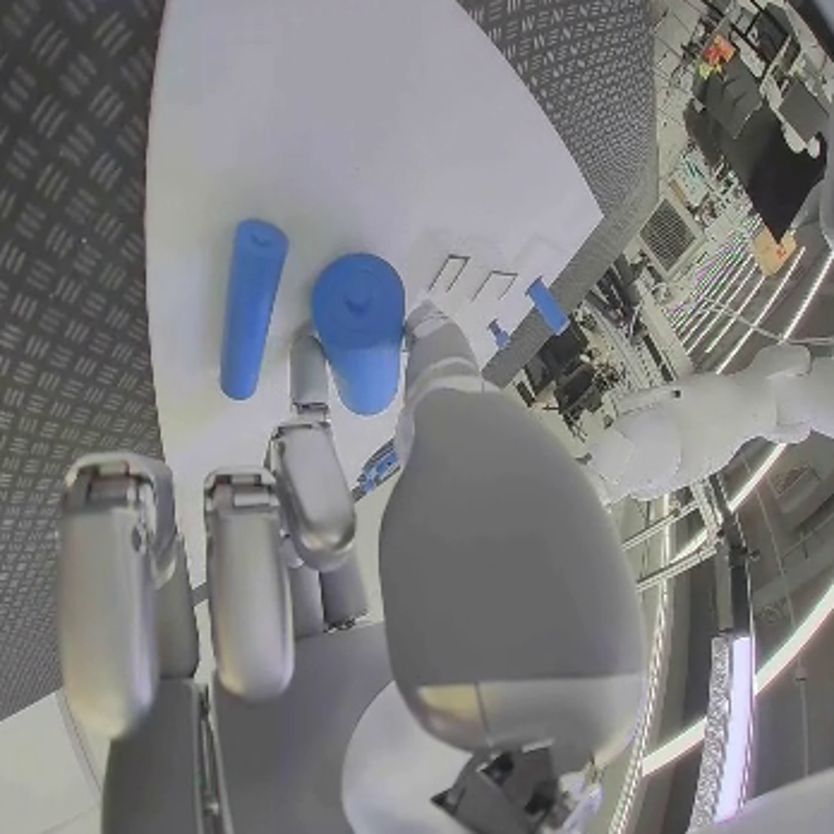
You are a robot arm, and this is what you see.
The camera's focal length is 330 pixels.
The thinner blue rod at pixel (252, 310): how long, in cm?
4.9 centimetres
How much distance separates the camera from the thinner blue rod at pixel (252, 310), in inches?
3.3 inches
